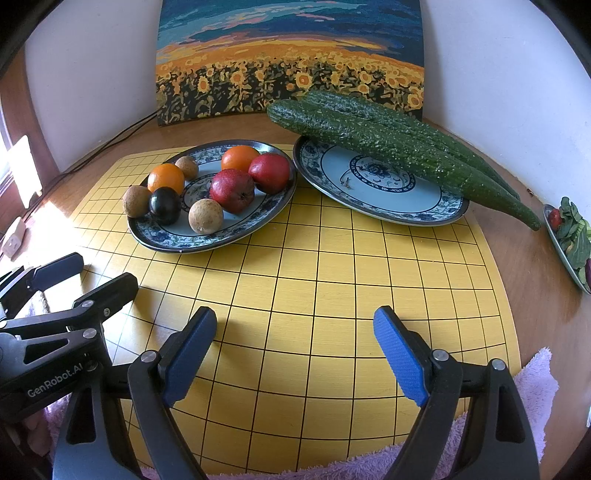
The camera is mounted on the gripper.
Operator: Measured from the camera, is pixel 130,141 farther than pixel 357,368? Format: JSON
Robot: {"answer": true}
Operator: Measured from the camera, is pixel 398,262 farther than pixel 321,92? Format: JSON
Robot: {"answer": false}
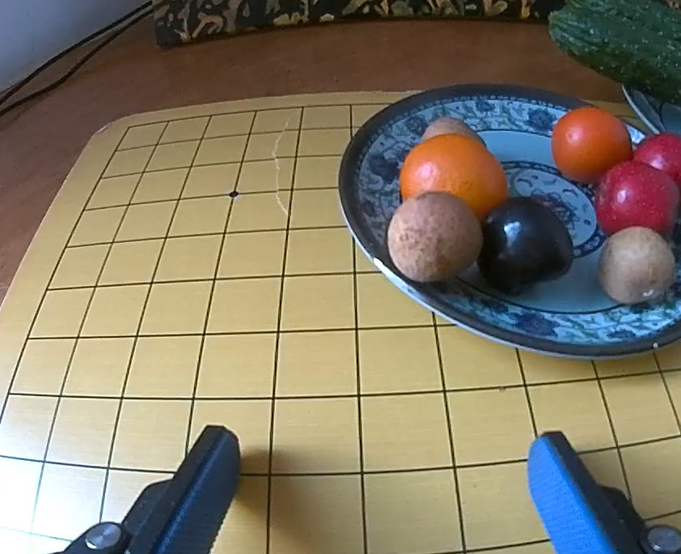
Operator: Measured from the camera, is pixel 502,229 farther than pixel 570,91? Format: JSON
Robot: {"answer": false}
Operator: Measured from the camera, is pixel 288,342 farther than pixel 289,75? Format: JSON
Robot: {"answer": false}
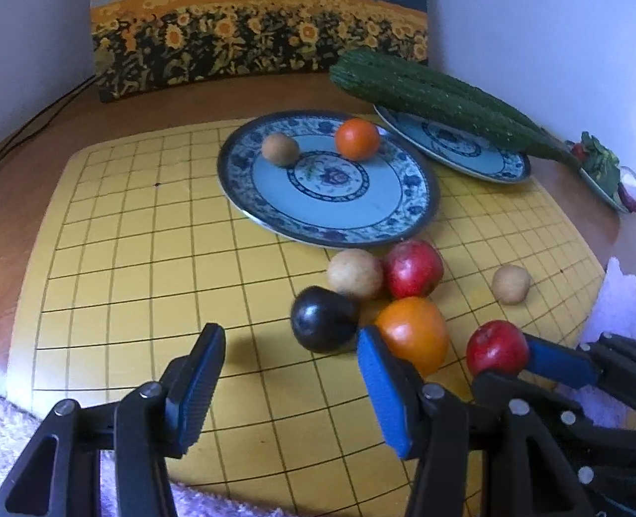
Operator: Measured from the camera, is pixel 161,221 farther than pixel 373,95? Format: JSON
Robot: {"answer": false}
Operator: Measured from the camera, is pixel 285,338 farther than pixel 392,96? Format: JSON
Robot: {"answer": false}
